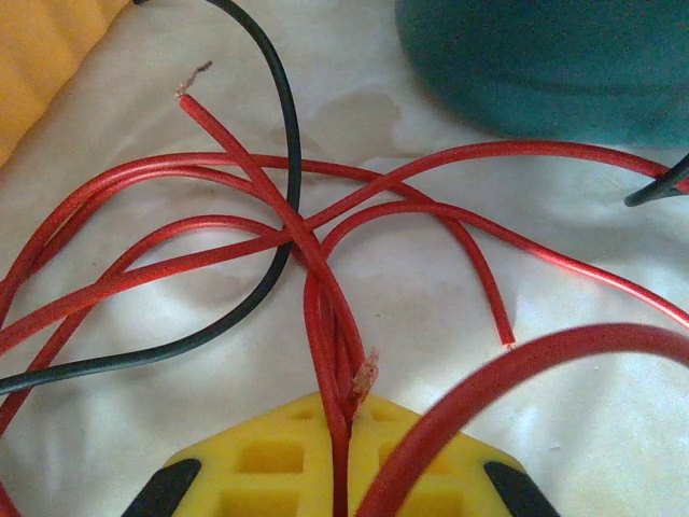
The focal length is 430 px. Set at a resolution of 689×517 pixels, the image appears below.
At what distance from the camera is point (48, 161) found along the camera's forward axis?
112 mm

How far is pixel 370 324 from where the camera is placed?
10.4cm

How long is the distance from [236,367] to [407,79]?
0.319 feet

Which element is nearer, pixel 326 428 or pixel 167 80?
pixel 326 428

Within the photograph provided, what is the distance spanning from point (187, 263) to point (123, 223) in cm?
2.7

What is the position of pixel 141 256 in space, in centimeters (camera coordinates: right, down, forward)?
(-4.9, -0.1, 10.5)

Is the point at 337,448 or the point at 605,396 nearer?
the point at 337,448

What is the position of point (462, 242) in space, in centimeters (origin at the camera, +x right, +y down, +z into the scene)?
(3.3, -0.5, 11.1)

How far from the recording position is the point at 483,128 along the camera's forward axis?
12.5cm

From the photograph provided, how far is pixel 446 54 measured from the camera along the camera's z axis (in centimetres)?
11.0

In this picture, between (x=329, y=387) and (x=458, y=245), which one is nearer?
(x=329, y=387)

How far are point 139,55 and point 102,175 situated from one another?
0.044 metres

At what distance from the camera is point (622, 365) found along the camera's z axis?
0.105m

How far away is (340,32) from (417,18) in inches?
1.12

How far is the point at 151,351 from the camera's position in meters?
0.094

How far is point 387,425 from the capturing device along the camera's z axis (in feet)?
0.247

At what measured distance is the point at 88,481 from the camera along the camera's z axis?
0.290 feet
